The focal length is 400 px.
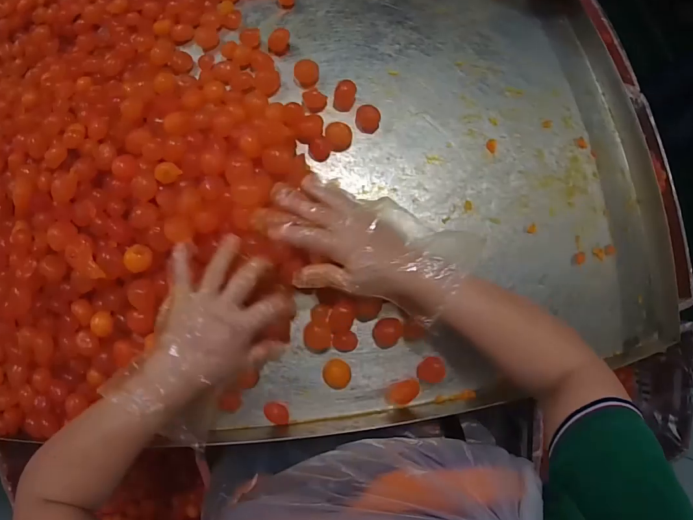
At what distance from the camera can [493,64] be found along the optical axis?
0.485 meters

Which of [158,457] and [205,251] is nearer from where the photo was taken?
[205,251]

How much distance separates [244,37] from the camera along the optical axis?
447mm

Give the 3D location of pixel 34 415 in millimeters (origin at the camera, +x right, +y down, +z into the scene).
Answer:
(-376, 187, 346)

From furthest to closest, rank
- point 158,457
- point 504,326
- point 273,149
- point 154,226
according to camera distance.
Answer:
point 158,457, point 273,149, point 154,226, point 504,326

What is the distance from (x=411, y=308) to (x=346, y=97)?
256 mm

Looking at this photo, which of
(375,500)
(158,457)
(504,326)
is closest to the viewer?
(375,500)

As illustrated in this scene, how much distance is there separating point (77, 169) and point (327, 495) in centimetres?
40.8

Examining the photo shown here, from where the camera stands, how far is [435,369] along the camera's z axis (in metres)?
0.409

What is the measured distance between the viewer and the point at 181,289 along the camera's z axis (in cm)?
35.6

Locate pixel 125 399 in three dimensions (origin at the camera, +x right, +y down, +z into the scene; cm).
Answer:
(-18.9, 12.0, 29.0)

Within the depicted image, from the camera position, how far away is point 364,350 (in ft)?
1.387

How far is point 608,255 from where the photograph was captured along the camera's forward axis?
45.3 cm

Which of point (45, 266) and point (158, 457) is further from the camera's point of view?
point (158, 457)

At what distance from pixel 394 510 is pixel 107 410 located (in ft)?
0.815

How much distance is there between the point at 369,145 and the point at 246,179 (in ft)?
0.522

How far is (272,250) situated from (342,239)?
7.0 centimetres

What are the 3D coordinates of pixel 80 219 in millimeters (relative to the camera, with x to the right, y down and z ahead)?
(-287, -48, 361)

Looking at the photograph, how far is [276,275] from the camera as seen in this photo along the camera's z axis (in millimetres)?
393

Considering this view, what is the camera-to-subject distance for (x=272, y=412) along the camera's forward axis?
0.393m

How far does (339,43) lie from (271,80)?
0.357 feet

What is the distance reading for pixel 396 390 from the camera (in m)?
0.402
